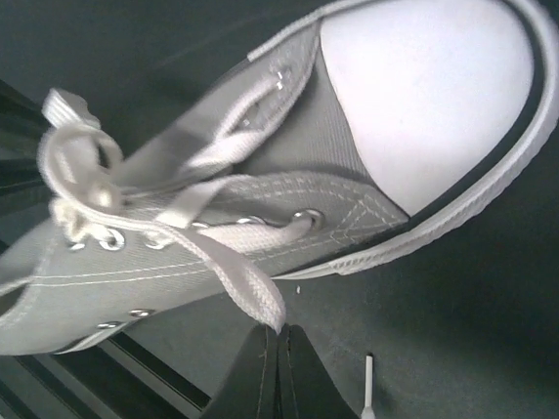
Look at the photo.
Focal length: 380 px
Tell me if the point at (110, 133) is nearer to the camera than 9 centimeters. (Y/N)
N
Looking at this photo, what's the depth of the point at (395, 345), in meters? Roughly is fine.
Roughly 0.15 meters from the viewpoint.
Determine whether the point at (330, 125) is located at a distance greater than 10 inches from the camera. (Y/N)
N
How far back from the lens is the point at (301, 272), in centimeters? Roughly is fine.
The depth is 15 centimeters.
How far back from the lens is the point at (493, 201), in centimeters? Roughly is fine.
14 centimeters or so.
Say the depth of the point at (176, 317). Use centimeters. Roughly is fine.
The point at (176, 317) sits about 19 centimeters away.
